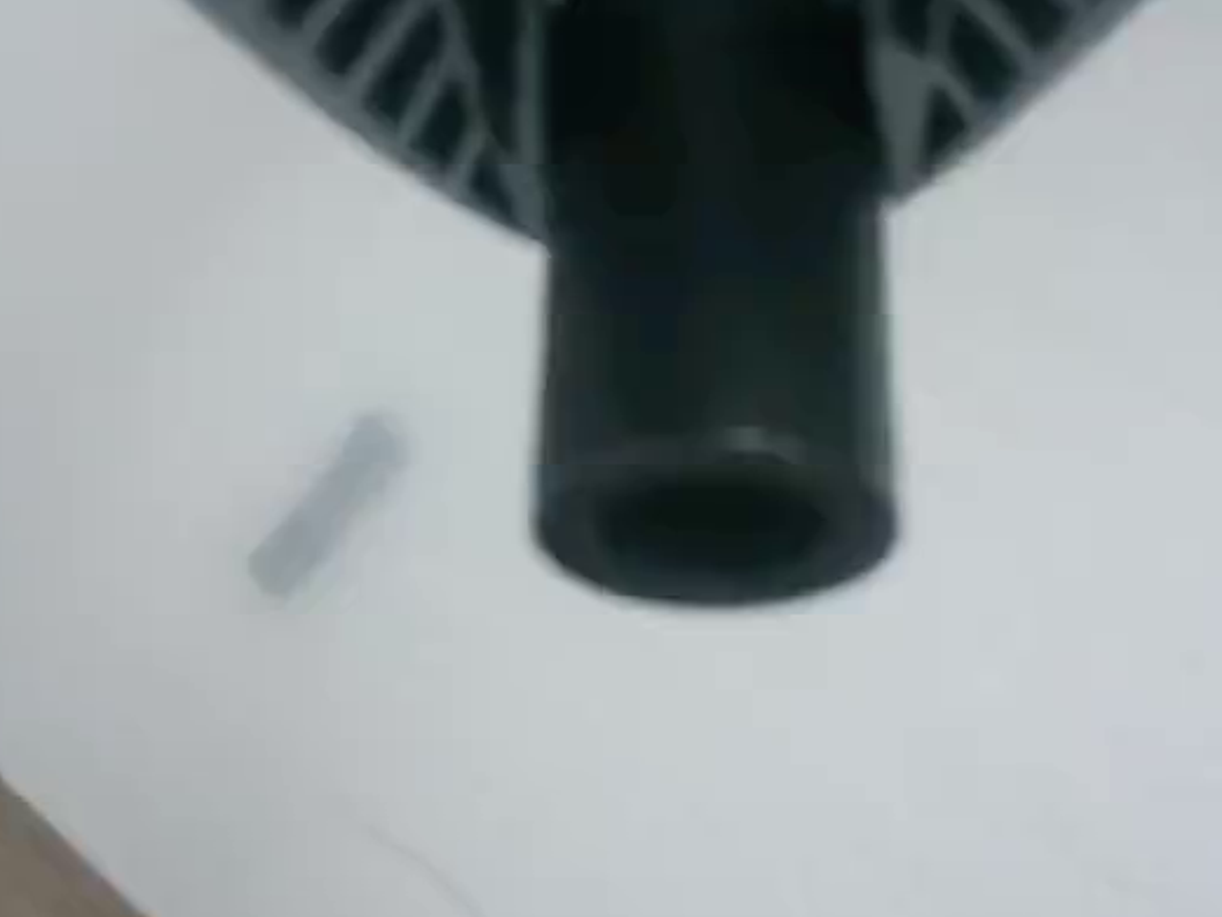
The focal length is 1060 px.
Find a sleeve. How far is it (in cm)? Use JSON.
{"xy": [707, 341], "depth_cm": 8.8}
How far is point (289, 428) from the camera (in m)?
0.25
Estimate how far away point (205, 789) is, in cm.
26.2
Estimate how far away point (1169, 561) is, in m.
0.28
